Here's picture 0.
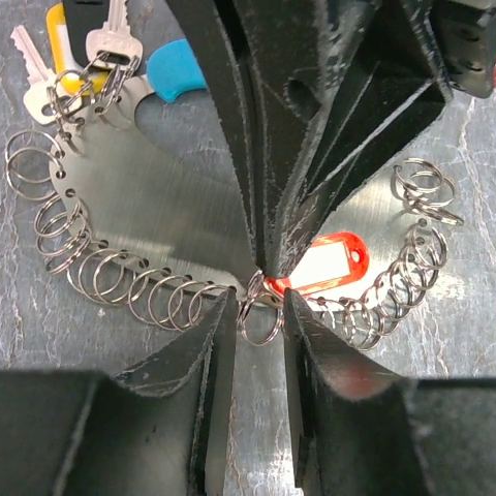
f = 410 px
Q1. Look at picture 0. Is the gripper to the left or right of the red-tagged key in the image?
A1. left

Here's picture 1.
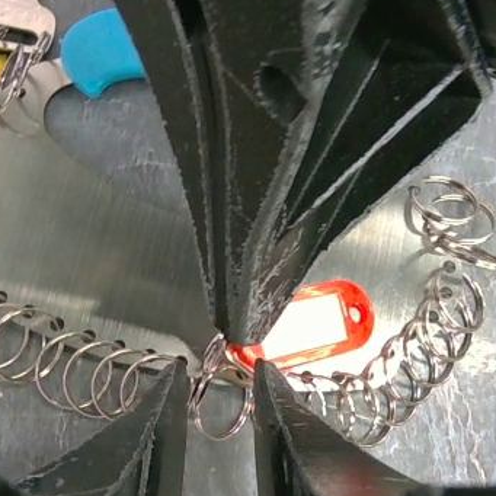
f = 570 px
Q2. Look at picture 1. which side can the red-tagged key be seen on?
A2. right

